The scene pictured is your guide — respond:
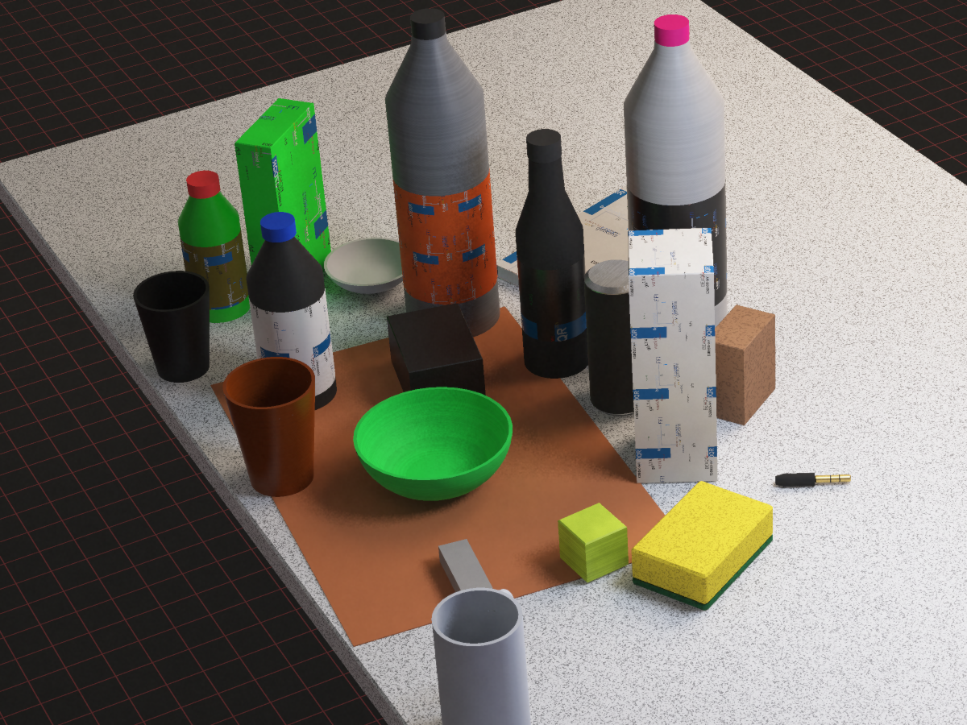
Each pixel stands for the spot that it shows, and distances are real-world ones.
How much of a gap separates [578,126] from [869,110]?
1482 mm

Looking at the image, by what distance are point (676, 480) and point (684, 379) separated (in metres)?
0.103

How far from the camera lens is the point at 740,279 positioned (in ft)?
7.871

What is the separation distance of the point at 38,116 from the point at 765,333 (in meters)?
2.295

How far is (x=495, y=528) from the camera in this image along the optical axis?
210.2 cm

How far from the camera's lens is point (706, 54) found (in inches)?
109.75

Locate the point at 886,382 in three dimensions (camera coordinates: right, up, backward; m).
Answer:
(0.357, -0.017, -2.241)

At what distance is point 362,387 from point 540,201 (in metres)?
0.246

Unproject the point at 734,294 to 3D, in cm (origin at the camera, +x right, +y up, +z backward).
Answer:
(23.6, 6.4, -237.8)

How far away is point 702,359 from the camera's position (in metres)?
2.066

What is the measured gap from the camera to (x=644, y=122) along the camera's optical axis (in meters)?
2.182

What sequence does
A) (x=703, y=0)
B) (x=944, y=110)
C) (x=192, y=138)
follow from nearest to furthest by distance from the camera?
(x=192, y=138) → (x=944, y=110) → (x=703, y=0)

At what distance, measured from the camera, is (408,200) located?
2271 millimetres

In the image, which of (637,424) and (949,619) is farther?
(637,424)

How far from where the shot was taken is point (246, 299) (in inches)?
94.58

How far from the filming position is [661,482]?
213.8 centimetres

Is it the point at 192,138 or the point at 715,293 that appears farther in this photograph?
the point at 192,138
